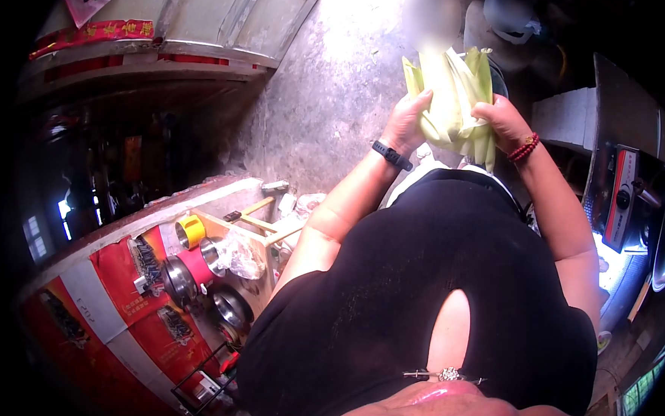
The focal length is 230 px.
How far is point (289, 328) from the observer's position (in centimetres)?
18.8

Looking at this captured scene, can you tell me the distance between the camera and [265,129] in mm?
1601

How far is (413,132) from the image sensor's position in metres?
0.333

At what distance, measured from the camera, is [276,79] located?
55.18 inches

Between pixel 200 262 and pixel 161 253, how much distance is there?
0.278 m

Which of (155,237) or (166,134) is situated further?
(166,134)

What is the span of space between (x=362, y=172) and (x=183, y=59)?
1.237 m

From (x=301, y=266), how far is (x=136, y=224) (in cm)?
121.6

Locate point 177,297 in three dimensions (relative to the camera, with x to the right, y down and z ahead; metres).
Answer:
(-0.760, 0.431, 0.878)

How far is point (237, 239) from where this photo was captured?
94.6 centimetres

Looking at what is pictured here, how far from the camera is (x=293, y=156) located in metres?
1.561

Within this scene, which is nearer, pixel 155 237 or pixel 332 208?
pixel 332 208

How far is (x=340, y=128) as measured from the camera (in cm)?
132.9

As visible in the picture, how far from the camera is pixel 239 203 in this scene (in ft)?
4.982

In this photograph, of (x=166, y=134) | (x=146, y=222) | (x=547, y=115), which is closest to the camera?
(x=547, y=115)

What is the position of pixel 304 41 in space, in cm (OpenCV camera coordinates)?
(-20.6, -109.3, 122.5)

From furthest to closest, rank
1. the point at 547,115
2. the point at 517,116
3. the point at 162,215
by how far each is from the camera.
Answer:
the point at 162,215 > the point at 547,115 > the point at 517,116

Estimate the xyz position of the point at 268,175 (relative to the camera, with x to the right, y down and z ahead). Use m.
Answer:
(-0.490, -0.249, 1.714)

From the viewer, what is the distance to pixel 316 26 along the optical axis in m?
1.148

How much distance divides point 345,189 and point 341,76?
3.751 feet

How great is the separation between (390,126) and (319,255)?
22.4 cm

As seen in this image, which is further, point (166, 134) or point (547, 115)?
point (166, 134)

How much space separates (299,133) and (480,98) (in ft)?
4.374
